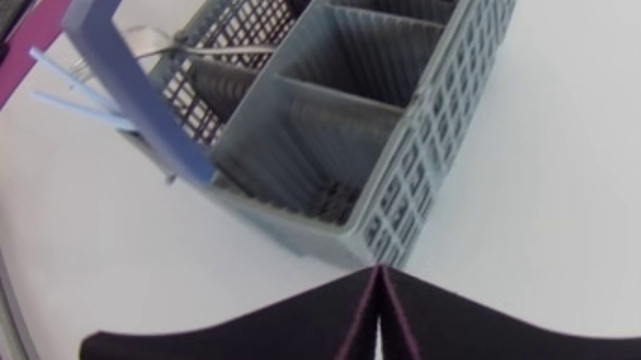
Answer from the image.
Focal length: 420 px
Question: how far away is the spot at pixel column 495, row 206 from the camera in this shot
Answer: The camera is 0.248 m from the spot at pixel column 495, row 206.

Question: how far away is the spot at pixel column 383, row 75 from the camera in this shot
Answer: The camera is 0.248 m from the spot at pixel column 383, row 75.

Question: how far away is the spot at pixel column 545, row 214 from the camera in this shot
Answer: The camera is 0.235 m from the spot at pixel column 545, row 214.

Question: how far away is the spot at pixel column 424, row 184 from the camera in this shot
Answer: The camera is 0.211 m from the spot at pixel column 424, row 184.

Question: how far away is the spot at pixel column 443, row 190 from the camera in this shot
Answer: The camera is 0.264 m from the spot at pixel column 443, row 190.

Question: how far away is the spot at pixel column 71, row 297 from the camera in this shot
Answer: The camera is 0.329 m from the spot at pixel column 71, row 297.

